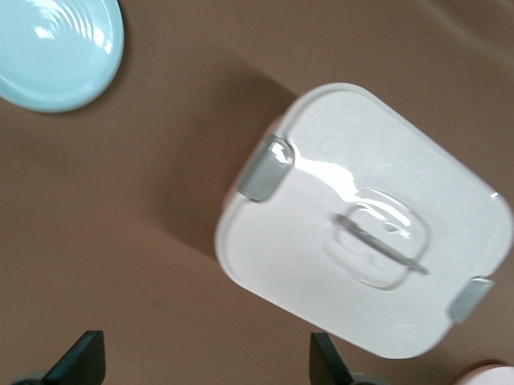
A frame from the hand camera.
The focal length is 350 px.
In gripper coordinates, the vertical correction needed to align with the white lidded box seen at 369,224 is 39 mm up.
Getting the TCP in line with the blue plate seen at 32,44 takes 221 mm left and 247 mm up.
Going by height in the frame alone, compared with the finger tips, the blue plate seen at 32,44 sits higher.
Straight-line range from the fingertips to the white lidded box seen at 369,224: 271 mm.
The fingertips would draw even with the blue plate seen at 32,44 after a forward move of 265 mm.
